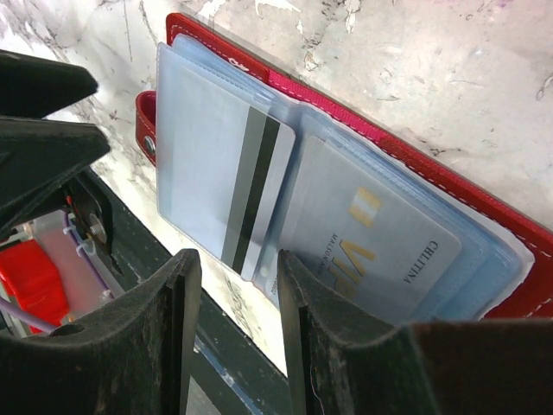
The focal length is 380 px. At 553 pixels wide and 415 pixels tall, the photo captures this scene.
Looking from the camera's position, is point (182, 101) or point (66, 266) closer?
point (182, 101)

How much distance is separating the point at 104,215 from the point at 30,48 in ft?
0.510

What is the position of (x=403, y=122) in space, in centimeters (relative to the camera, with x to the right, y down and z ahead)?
(3.4, -2.3, 10.5)

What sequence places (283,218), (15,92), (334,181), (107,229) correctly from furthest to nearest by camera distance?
1. (107,229)
2. (15,92)
3. (283,218)
4. (334,181)

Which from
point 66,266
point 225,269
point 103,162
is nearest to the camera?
point 225,269

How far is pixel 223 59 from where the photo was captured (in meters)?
0.137

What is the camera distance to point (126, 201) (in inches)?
11.03

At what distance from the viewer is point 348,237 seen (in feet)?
0.397

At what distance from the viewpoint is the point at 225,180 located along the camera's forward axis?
0.151 metres

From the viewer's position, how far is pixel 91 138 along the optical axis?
5.87 inches

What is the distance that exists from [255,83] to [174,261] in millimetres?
66

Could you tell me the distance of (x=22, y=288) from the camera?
0.626m

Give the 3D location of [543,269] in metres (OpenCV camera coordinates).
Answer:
(0.061, 0.014, 0.089)

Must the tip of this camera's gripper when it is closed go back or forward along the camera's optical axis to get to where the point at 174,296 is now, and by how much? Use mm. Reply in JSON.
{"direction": "back", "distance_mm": 49}

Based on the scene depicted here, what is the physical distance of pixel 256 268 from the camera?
166 millimetres

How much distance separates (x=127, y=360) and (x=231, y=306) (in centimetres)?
16.2

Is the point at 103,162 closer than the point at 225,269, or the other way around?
the point at 225,269

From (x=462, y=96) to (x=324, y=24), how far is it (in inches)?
1.73

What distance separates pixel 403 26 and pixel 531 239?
0.193 ft

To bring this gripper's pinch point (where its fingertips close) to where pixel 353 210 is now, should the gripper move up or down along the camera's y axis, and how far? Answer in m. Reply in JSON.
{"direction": "up", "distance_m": 0.019}

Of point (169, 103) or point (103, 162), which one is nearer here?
point (169, 103)

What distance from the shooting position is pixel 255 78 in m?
0.129

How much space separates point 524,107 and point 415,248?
0.042 m

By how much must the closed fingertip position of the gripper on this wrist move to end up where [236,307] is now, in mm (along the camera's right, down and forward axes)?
(-8, 39, 70)

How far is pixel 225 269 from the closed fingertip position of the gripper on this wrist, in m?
0.064

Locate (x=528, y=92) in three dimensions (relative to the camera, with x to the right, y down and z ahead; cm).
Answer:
(5.3, -2.5, 8.3)

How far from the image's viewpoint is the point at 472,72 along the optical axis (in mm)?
89
